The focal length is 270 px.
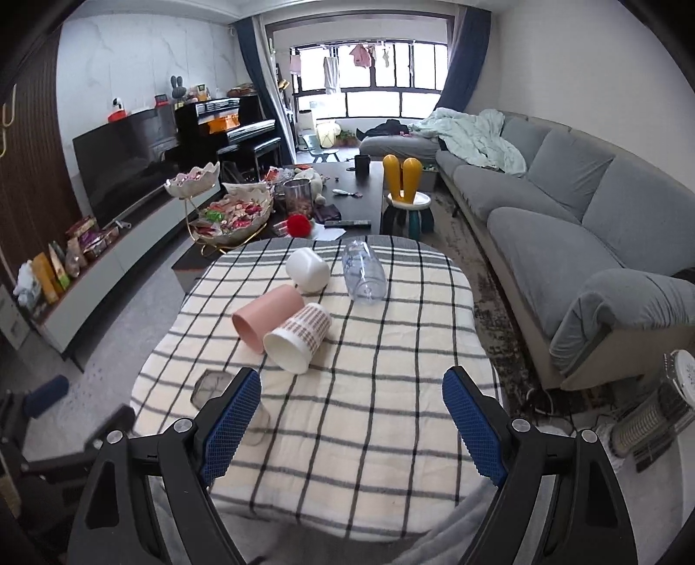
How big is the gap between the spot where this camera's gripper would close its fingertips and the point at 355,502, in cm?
21.4

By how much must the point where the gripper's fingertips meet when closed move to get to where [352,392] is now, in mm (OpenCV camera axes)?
(1, 88, 215)

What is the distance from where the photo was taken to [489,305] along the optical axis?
1.12 m

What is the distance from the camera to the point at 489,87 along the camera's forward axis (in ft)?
7.05

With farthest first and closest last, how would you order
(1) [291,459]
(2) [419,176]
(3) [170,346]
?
(2) [419,176], (3) [170,346], (1) [291,459]

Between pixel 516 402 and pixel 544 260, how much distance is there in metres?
0.49

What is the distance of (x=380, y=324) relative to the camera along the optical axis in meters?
0.43

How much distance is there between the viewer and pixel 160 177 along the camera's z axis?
5.461ft

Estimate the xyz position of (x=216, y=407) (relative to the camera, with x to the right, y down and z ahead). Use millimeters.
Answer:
(-49, 39, 82)

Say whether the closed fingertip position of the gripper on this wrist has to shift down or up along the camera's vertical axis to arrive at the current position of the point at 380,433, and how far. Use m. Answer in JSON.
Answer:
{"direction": "down", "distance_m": 0.127}

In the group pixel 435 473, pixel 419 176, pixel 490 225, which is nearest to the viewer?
pixel 435 473

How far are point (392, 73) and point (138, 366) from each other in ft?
16.31

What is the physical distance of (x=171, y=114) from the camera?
1.55 metres

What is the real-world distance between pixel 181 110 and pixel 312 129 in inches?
107.91

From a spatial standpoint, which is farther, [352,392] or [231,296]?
[231,296]

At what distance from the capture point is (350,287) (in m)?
0.45

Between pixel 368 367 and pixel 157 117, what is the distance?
8.174 ft

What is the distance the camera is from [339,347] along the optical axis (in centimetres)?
40.2

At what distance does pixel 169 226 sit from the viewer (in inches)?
62.32

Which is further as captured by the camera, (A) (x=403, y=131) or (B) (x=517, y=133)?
(A) (x=403, y=131)

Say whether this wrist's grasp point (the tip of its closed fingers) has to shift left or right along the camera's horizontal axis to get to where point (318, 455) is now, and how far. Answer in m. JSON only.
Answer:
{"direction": "left", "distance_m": 0.040}

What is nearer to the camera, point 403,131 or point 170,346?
point 170,346

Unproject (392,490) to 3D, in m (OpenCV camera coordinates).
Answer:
(0.046, 0.214, 0.242)

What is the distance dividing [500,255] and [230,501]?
46.36 inches

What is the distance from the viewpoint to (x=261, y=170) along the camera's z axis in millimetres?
2737

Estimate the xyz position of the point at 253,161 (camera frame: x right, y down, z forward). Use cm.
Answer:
(-101.6, -143.3, 238.7)

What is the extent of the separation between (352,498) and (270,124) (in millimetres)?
3474
